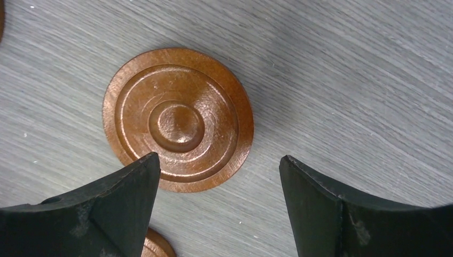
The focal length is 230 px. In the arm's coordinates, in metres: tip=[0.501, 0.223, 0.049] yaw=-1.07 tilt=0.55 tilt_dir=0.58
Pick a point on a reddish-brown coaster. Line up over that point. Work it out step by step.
Reddish-brown coaster: pixel (177, 109)
Where the gripper would land: (221, 146)
Offset right in the picture: about -0.031 m
Offset up in the picture: about 0.027 m
Picture right, in the arm's axes = (cos(yaw), sin(yaw)) = (cos(-1.07), sin(-1.07)) = (0.480, -0.877)
Picture up, in the arm's axes = (-sin(yaw), cos(yaw)) = (0.877, 0.480)
Move = offset right * picture right + offset up * picture up = -0.031 * (0.480, -0.877) + 0.027 * (0.877, 0.480) = (0.009, 0.040) m
Goal = tip + move = (0.501, 0.223) + (0.009, 0.040) = (0.510, 0.263) m
Length of the move = sqrt(0.009^2 + 0.040^2) = 0.041 m
Lined up already (within 0.02 m)? 0.041 >= 0.02, so no
